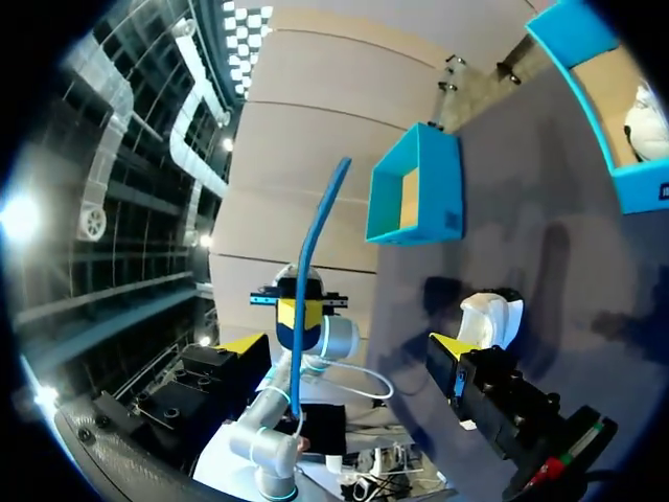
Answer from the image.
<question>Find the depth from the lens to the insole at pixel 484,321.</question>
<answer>31.3 cm</answer>
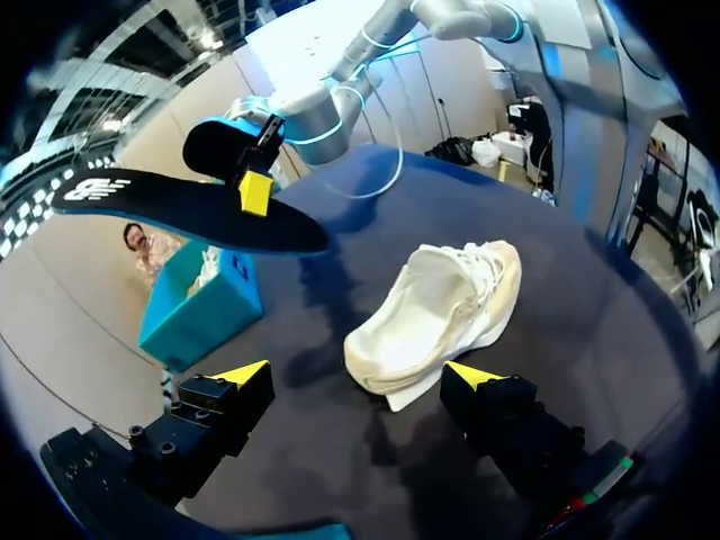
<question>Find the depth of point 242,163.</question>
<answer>21.0 cm</answer>
